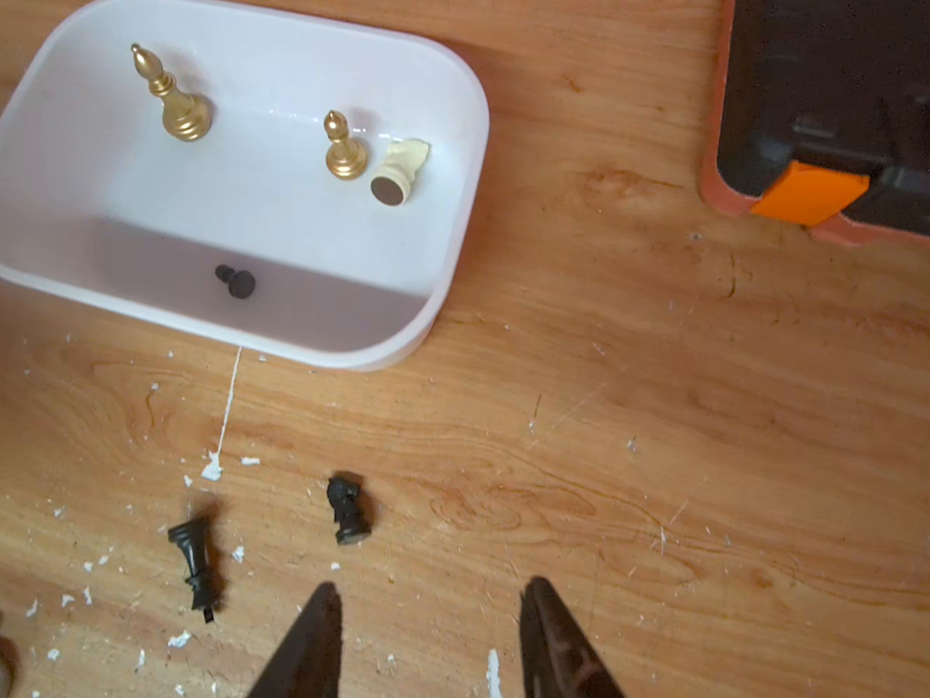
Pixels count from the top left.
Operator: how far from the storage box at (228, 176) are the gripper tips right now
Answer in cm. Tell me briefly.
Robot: Around 28.6 centimetres, I'd say.
